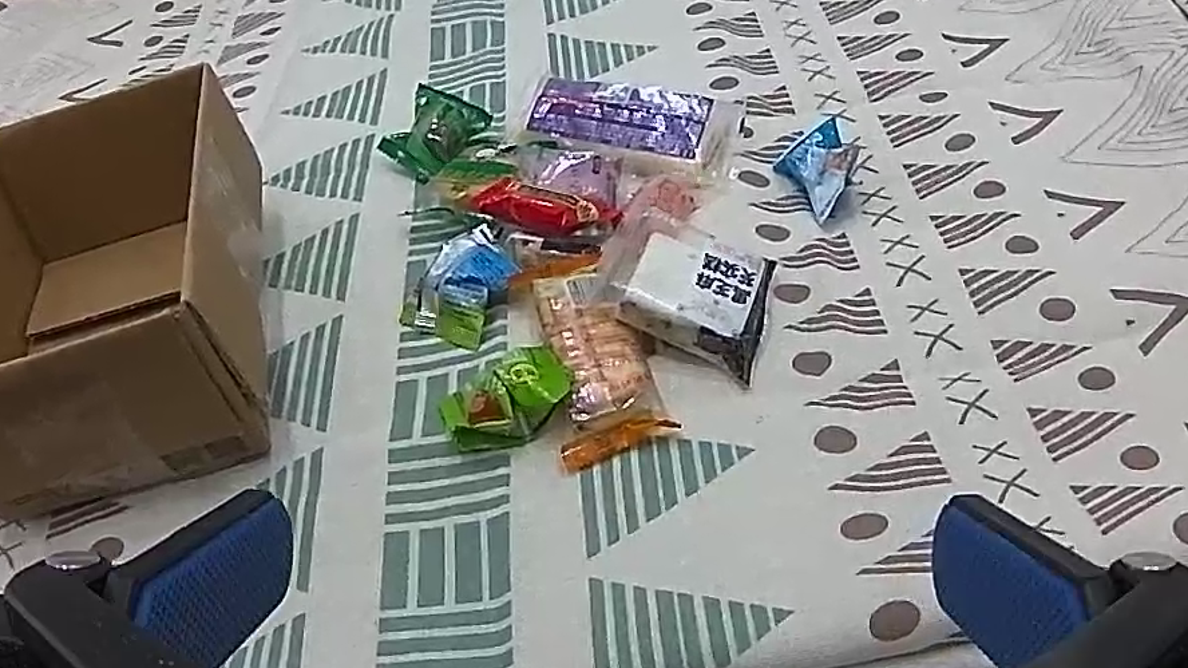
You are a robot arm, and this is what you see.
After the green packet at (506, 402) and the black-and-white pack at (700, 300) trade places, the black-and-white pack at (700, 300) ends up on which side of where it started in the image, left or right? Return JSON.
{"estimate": "left"}
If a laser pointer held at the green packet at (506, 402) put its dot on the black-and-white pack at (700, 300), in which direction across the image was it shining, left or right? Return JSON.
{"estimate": "right"}
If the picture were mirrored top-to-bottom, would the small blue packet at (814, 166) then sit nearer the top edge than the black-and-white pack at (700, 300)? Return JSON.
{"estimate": "no"}
